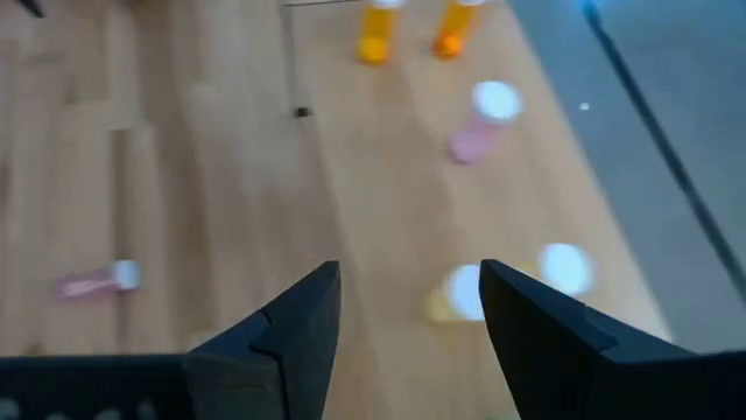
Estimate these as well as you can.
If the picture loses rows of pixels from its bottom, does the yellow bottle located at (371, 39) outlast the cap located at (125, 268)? yes
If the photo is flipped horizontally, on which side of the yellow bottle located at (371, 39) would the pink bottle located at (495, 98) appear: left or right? left
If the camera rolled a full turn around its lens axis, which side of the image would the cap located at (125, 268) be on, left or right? left
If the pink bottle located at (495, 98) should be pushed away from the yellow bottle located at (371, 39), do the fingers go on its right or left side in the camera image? left
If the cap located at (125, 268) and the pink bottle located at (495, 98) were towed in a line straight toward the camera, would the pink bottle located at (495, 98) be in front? yes
